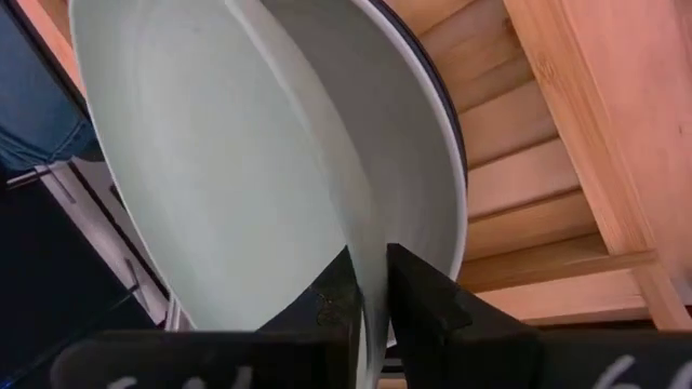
<question>how far away is the point at (634, 265) from the camera in this shot</question>
<answer>About 14.0 cm.</answer>
<question>Depth reading at the point at (610, 366)?</question>
<answer>About 3.5 cm.</answer>
<question>Report the depth value at the point at (643, 242).</question>
<answer>About 13.9 cm.</answer>
<question>Give the depth of the point at (486, 93) relative to the camera.</question>
<answer>About 14.8 cm.</answer>
<question>What's the z-distance of the point at (542, 310) from the camera?</question>
<answer>About 15.8 cm.</answer>
<question>Please give distance of the point at (643, 242) from the point at (486, 93).</question>
<answer>About 8.7 cm.</answer>
<question>Is the point at (610, 357) less than 2 cm away from where the picture was taken? (yes/no)</question>
<answer>No.</answer>
